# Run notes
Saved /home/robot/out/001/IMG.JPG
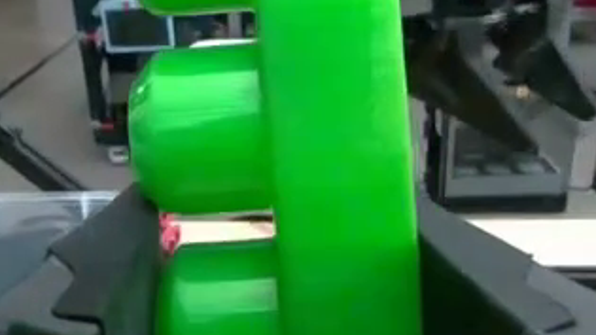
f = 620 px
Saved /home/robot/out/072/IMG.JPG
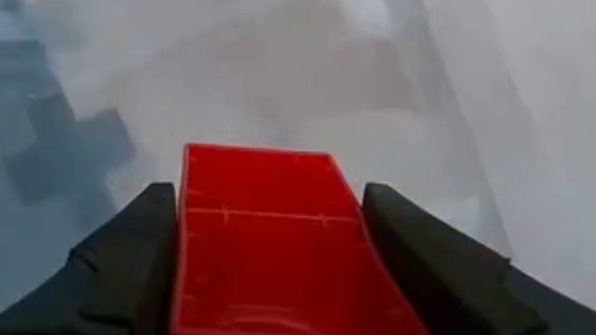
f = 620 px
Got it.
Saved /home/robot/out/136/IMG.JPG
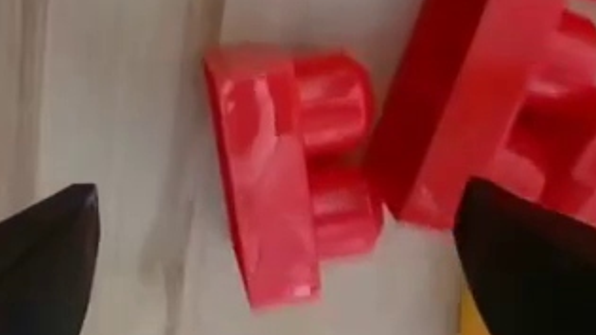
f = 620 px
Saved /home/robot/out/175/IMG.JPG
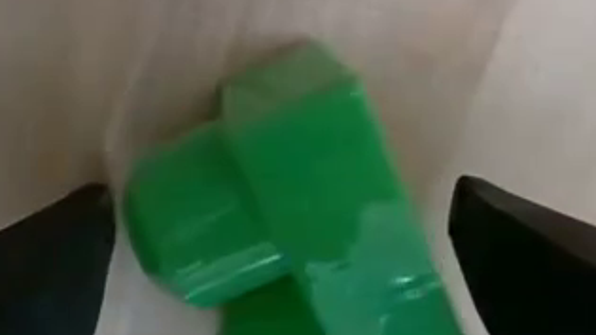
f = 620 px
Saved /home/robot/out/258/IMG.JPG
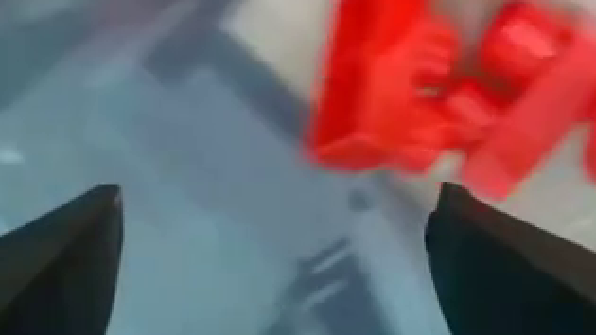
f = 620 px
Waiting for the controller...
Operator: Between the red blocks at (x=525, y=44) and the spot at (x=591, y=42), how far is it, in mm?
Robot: about 18 mm
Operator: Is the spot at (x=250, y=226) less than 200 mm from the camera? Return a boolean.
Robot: false
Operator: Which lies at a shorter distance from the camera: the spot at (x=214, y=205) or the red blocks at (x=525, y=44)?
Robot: the red blocks at (x=525, y=44)
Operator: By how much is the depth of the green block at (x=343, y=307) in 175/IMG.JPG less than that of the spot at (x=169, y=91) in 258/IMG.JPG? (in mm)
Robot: 195 mm
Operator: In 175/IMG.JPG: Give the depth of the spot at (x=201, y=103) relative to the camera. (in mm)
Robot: about 106 mm
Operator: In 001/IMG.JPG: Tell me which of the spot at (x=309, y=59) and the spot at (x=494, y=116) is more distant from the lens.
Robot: the spot at (x=494, y=116)
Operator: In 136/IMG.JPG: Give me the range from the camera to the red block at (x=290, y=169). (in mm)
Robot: about 151 mm
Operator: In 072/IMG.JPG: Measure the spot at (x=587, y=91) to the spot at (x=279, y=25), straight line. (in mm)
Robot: about 133 mm
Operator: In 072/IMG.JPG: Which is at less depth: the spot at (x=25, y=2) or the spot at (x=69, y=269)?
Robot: the spot at (x=69, y=269)
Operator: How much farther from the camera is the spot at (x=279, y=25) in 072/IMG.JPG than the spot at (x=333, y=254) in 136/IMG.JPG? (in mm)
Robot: 97 mm
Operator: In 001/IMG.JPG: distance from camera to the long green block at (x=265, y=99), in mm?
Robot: about 83 mm
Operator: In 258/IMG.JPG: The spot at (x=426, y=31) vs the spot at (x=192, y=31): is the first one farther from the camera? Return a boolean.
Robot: false
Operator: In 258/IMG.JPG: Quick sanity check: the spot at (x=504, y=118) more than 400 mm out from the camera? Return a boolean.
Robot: false
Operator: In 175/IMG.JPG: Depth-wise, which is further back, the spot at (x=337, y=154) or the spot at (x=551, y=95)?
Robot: the spot at (x=551, y=95)
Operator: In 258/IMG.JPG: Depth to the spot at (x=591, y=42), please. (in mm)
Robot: about 197 mm
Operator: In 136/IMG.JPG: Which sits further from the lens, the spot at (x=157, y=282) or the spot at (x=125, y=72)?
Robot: the spot at (x=157, y=282)
